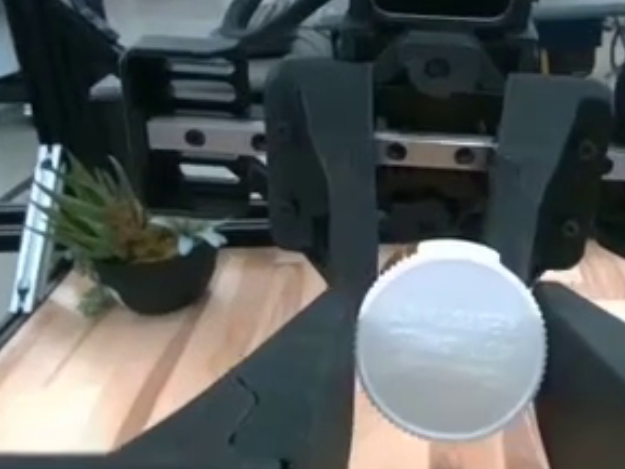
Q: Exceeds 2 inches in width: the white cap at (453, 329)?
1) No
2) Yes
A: 1) No
